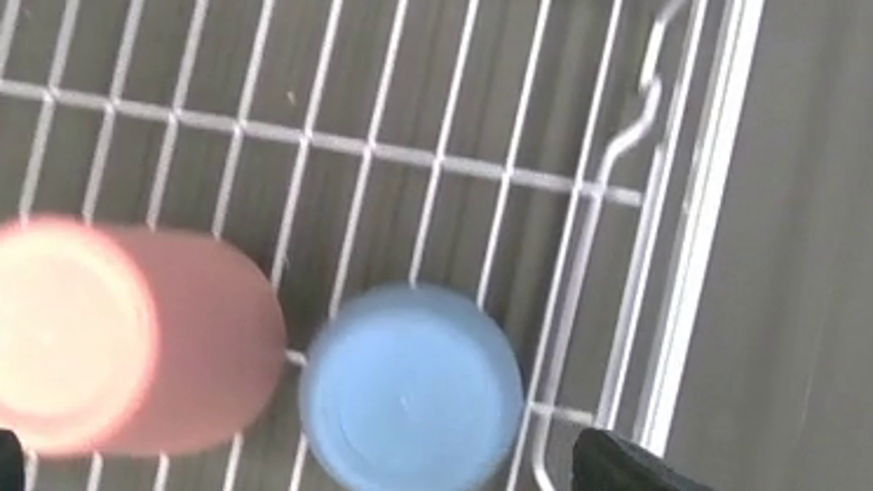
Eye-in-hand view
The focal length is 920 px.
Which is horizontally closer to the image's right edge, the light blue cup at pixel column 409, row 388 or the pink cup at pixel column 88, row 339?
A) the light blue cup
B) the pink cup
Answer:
A
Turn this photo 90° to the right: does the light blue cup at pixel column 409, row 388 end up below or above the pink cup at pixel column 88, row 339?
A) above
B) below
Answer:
B
